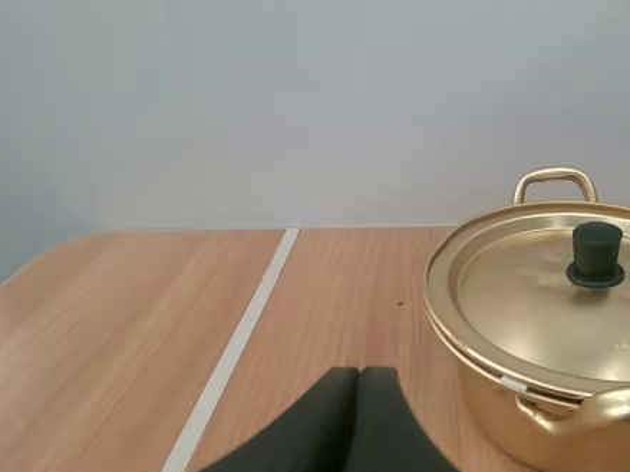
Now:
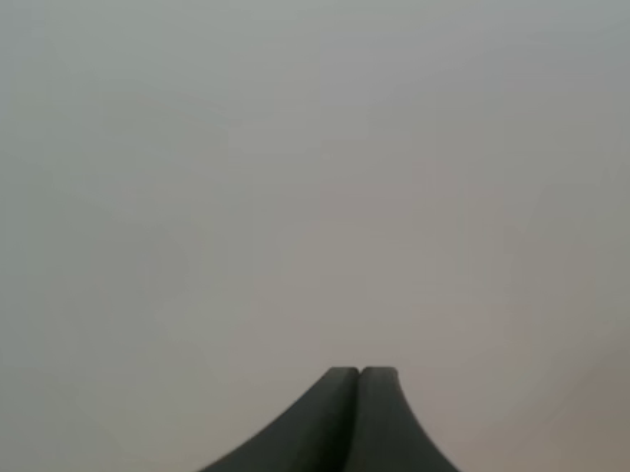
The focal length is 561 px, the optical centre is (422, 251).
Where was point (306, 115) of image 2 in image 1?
out of view
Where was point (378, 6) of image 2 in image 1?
out of view
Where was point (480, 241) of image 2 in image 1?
out of view
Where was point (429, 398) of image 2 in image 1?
[457, 11]
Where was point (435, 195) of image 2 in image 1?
out of view
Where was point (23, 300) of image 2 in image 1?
out of view
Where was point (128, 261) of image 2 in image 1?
out of view
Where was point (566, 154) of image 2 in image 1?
out of view
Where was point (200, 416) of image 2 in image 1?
out of view
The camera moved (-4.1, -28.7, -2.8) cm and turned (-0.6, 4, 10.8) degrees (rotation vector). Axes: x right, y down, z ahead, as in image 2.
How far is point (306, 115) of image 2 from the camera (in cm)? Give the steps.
Same point in image 1: out of view, so can't triangulate
Estimated depth ≈ 29.5 cm
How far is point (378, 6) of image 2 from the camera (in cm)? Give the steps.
Same point in image 1: out of view, so can't triangulate
Estimated depth ≈ 27.0 cm
